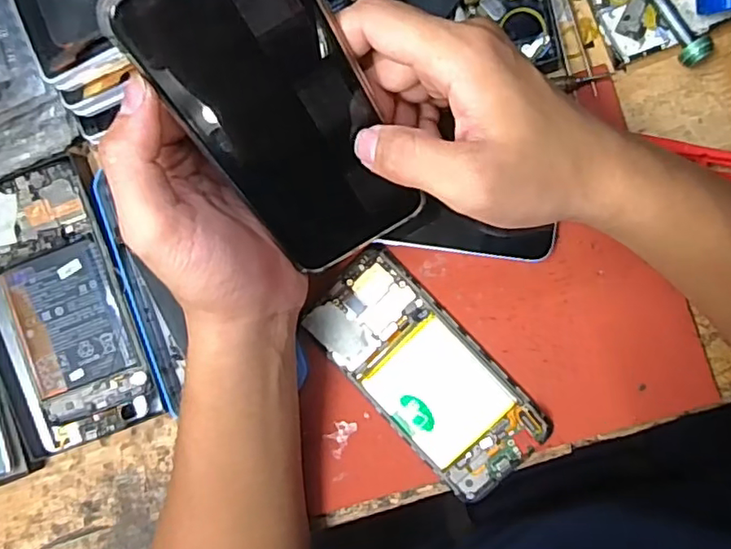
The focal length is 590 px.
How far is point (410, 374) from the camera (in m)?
0.35
